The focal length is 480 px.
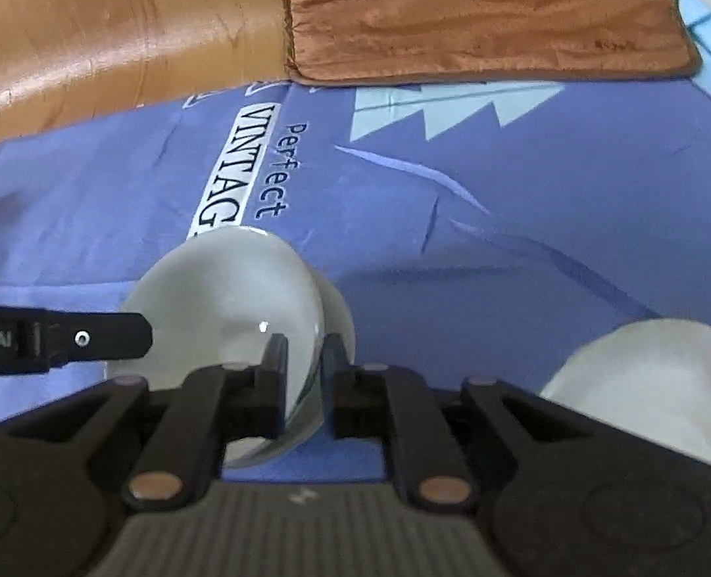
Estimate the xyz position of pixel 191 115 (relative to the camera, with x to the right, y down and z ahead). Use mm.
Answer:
(-145, -153, 399)

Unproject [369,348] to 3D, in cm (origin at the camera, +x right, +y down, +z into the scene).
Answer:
(0.7, 2.7, 22.2)

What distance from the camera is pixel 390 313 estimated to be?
9.12 inches

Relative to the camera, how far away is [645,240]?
0.227 metres

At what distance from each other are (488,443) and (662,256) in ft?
0.666

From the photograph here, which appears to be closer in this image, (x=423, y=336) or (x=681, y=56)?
(x=423, y=336)

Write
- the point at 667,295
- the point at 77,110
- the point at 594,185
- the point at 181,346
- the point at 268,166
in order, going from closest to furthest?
the point at 181,346
the point at 667,295
the point at 594,185
the point at 268,166
the point at 77,110

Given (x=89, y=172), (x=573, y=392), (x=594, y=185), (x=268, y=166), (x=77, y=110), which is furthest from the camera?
(x=77, y=110)

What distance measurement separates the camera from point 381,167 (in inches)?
11.86

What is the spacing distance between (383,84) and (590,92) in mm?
168

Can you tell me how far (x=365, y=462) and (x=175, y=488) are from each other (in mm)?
130

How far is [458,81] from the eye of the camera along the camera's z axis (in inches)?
13.91

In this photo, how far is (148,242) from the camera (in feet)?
0.978

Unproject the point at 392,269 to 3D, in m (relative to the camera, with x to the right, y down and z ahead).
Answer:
(0.019, -0.009, 0.247)

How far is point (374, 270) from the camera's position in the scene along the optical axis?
24.9cm

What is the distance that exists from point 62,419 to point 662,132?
355mm

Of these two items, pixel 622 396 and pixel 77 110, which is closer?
pixel 622 396

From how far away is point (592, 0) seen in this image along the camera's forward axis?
354mm

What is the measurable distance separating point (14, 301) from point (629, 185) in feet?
1.349

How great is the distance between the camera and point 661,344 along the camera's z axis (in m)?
0.158

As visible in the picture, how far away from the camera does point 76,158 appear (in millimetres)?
399

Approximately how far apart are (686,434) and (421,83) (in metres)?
0.312

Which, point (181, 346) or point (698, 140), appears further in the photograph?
point (698, 140)
